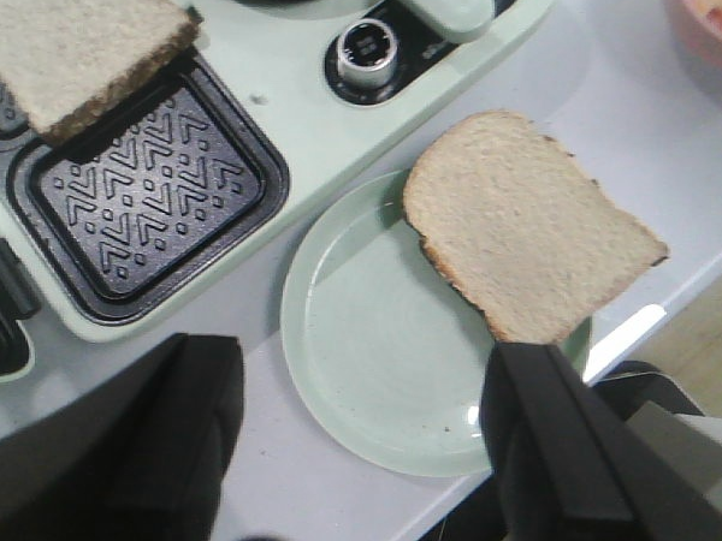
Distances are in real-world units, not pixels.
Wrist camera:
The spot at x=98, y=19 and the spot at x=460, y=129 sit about 21 cm from each other.
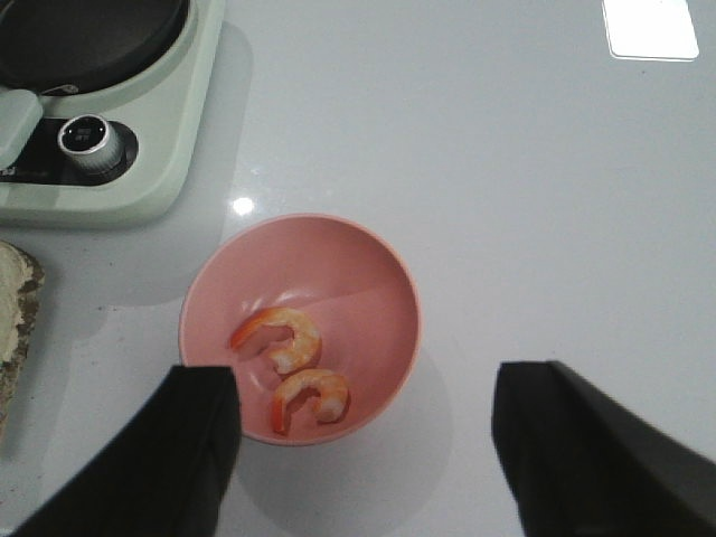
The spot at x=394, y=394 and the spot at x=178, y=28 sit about 30 cm from each other.
